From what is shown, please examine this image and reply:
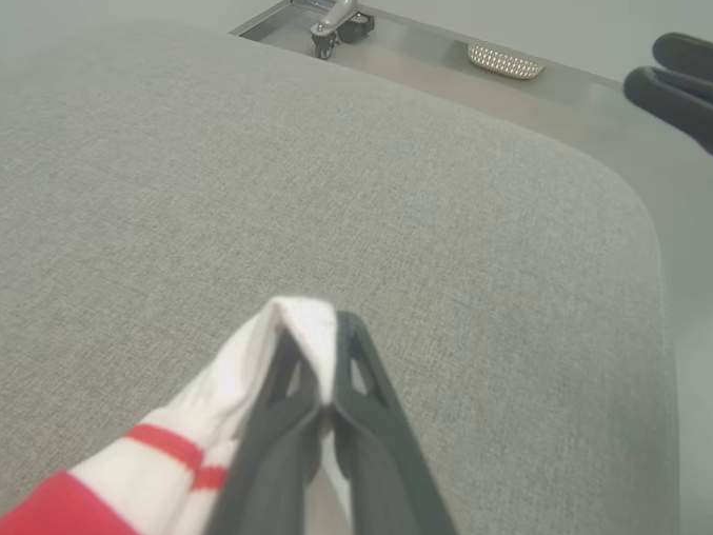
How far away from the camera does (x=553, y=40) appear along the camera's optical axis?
3.572 feet

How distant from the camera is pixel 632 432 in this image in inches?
9.55

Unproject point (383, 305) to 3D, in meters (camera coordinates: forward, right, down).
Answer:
(0.249, 0.013, 0.019)

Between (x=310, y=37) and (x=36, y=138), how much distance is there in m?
1.07

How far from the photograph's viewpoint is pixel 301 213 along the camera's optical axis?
283 mm

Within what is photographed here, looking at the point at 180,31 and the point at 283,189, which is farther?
the point at 180,31

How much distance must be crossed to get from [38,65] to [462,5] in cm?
98.4

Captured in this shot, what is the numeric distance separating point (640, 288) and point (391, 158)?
0.17m

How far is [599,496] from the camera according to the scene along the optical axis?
21.5 cm

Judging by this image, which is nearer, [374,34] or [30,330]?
[30,330]

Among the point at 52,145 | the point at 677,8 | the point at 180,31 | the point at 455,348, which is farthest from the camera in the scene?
the point at 677,8

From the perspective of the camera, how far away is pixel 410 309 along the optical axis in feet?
0.82

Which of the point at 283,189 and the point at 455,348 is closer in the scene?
the point at 455,348

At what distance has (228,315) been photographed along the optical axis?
223 millimetres

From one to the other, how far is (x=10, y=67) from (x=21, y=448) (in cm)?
30.6

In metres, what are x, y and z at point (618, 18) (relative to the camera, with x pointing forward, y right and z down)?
(1.009, 0.498, -0.473)

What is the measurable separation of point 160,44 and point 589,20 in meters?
0.92

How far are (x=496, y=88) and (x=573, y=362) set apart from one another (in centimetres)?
102.9

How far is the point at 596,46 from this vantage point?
1057 mm

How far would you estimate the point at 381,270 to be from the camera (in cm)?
26.5

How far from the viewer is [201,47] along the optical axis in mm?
418

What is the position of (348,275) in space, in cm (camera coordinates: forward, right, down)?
(25.7, -0.4, 0.4)

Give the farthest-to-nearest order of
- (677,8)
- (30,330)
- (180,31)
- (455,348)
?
(677,8), (180,31), (455,348), (30,330)
